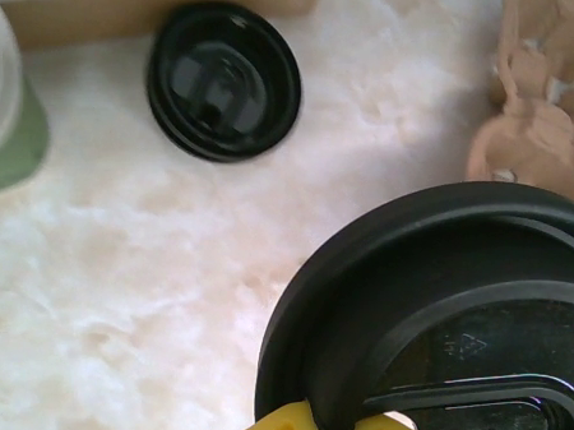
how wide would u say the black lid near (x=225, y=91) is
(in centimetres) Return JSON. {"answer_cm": 8.9}
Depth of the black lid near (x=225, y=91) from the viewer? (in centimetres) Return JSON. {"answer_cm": 29.8}
